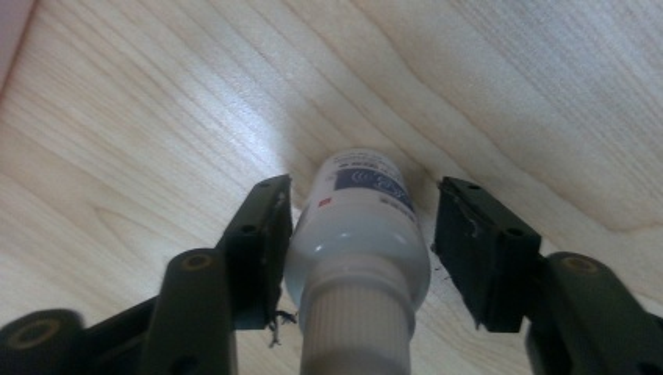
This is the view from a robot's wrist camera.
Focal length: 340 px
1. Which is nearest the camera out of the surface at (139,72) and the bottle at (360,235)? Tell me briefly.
Looks like the bottle at (360,235).
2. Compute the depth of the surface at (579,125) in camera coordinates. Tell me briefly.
Approximately 102mm.
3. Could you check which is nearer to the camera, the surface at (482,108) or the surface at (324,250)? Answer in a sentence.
That's the surface at (324,250).
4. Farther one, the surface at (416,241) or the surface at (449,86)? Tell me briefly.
The surface at (449,86).
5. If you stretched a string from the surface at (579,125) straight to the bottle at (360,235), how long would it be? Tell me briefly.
Roughly 83mm.
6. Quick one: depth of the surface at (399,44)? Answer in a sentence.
Its depth is about 98mm.
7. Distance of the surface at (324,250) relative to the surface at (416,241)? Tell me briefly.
roughly 19mm
